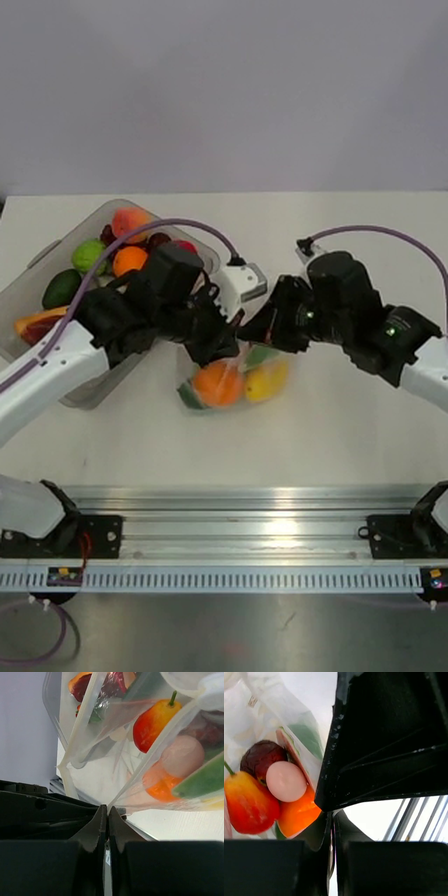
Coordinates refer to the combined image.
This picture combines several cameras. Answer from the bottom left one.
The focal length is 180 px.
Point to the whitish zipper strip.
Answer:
[81, 723]

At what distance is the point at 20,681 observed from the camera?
58.2 cm

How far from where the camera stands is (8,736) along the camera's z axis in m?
0.611

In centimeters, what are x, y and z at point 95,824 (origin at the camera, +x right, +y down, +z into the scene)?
(-0.9, 2.3, 10.1)

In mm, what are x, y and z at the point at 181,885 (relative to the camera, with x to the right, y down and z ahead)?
(11, 17, 30)

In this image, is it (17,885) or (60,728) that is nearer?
(17,885)

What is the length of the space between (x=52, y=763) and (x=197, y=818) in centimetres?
60.2

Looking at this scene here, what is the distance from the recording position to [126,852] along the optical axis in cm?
3.4

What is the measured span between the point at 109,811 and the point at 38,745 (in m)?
0.648

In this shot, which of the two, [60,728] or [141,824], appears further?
[60,728]

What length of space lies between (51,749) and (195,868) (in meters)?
0.761

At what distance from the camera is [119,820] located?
10.9 cm

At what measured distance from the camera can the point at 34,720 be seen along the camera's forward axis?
65.0 cm

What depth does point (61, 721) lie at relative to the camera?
1.746 ft

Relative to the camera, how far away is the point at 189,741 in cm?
19.5

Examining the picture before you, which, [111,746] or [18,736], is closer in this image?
[111,746]

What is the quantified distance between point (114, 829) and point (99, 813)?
30mm

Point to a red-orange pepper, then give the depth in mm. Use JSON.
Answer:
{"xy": [154, 718], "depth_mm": 210}

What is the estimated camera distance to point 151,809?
40.7 centimetres
